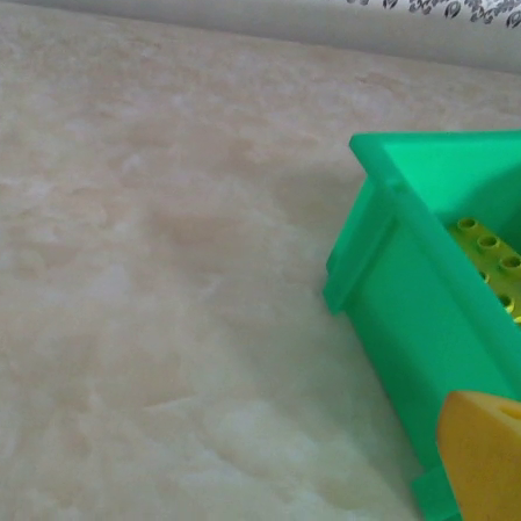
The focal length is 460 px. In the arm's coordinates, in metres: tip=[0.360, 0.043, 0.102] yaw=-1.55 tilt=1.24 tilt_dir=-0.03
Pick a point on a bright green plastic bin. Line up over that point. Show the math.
Bright green plastic bin: pixel (438, 334)
Spot straight below the gripper: below the image
Offset right in the image ≈ 0.084 m
Offset up in the image ≈ 0.047 m
Image right, in the arm's axes = (cos(yaw), sin(yaw)) = (cos(-1.55), sin(-1.55)) = (0.021, -1.000)
Image up, in the arm's axes = (-sin(yaw), cos(yaw)) = (1.000, 0.021)
Move = offset right × image right + offset up × image up = 0.084 × (0.021, -1.000) + 0.047 × (1.000, 0.021) = (0.049, -0.083) m
Target = tip + move = (0.360, 0.043) + (0.049, -0.083) = (0.409, -0.040) m
Length of the move = √(0.049² + (-0.083)²) = 0.096 m
Already lined up (within 0.02 m)? 0.096 ≥ 0.02, so no
